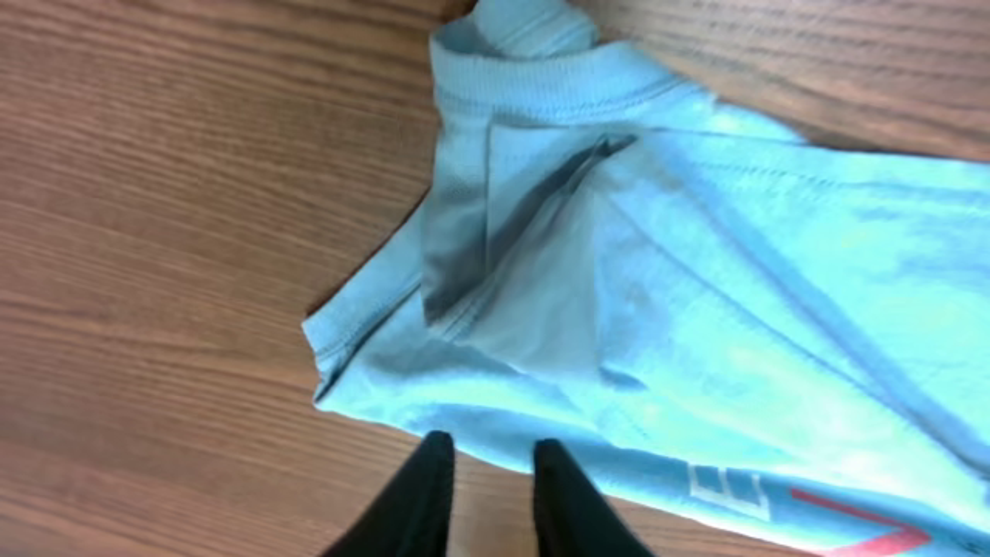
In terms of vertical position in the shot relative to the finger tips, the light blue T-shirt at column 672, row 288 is further up.
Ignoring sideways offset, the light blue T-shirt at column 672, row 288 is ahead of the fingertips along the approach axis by 3in.
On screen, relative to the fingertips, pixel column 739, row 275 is higher.
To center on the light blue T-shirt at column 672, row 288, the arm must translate right.
